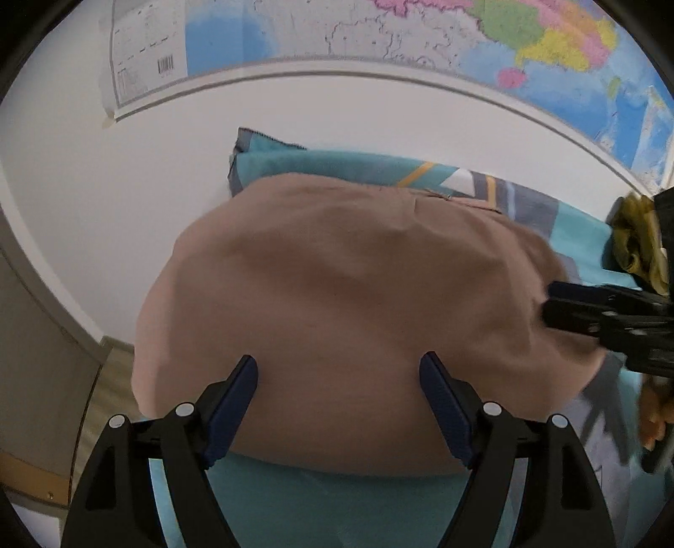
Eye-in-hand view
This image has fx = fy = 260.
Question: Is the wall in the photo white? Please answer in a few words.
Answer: Yes, it is white.

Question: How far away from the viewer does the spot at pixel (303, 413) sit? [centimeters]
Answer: roughly 10.6 centimeters

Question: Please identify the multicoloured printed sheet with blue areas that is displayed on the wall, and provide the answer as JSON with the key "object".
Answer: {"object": "map"}

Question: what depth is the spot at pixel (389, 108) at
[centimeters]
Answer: roughly 22.0 centimeters

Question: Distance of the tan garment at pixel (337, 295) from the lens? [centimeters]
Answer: roughly 13.8 centimeters

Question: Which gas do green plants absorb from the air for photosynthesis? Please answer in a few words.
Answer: Carbon dioxide

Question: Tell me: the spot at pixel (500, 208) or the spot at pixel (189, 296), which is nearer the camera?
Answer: the spot at pixel (189, 296)

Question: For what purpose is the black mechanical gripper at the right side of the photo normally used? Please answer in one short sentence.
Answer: It is normally used for grasping and holding objects.

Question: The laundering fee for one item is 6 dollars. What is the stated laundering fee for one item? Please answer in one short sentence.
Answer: The laundering fee is 6 dollars.

